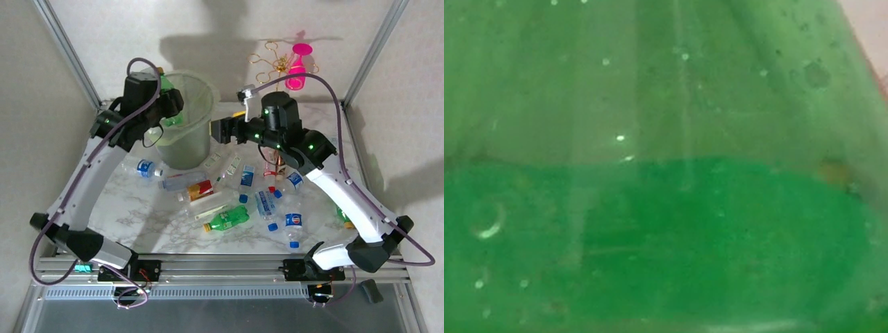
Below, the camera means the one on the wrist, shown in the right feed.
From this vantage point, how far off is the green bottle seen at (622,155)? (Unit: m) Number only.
0.059
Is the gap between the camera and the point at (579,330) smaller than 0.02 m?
No.
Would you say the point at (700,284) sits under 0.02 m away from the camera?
No.
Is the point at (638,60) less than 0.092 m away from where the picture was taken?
Yes.
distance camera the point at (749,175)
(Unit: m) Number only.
0.060
